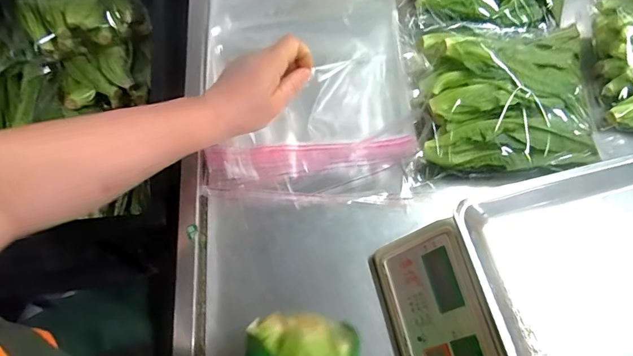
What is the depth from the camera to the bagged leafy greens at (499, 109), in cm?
50.7
